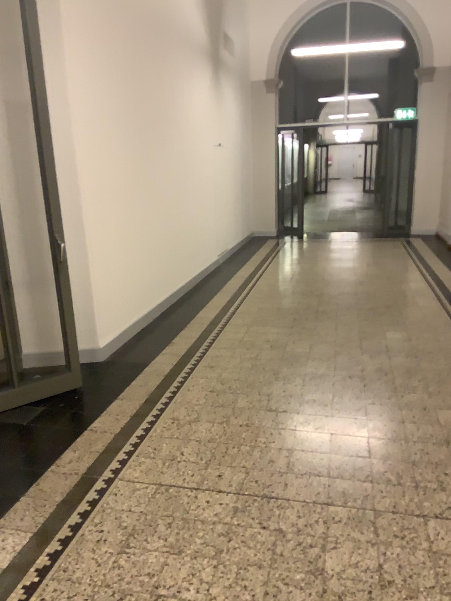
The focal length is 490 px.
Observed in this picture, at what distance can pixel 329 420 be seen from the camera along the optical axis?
2.91 m

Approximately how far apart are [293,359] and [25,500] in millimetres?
2169

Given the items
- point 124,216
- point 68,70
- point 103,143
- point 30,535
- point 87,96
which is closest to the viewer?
point 30,535

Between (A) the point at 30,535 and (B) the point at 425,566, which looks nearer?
(B) the point at 425,566

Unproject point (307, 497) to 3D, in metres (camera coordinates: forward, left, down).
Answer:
(2.24, -0.38, 0.92)

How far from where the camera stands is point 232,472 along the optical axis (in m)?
2.45

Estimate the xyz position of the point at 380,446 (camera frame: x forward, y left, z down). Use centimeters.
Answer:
(262, -83, 81)

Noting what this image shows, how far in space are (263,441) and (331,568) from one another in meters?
0.90

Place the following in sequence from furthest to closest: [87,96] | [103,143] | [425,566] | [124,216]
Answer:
[124,216] → [103,143] → [87,96] → [425,566]

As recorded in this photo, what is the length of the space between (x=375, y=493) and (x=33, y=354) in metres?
2.71

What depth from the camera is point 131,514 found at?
7.13 ft

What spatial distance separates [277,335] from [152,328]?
1.18m

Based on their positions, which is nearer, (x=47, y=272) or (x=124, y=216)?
(x=47, y=272)

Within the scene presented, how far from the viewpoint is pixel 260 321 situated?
15.4ft

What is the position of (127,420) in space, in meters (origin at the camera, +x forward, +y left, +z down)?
(2.99, 0.59, 0.76)

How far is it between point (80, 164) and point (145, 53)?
1791 millimetres

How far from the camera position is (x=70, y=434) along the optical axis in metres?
2.85

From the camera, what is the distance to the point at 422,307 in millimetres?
4906

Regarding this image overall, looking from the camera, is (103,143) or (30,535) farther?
(103,143)

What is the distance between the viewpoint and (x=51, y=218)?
312 cm

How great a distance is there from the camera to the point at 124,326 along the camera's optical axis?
4.40 meters

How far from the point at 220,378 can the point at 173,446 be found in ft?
2.98

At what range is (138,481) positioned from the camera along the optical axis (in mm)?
2398
